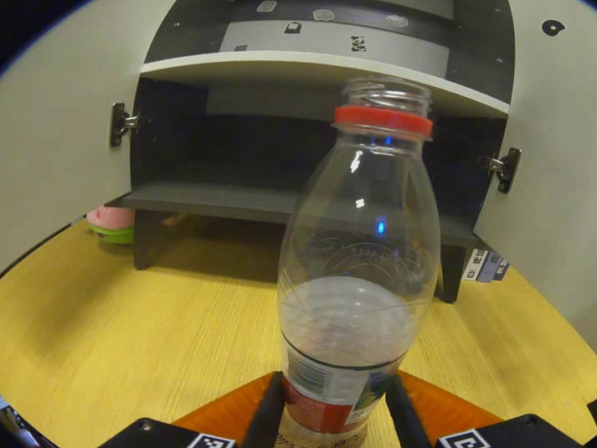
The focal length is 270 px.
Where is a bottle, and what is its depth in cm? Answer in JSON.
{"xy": [357, 262], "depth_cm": 7.5}
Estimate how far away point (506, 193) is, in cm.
25.1
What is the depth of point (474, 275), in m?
0.44
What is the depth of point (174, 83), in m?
0.27
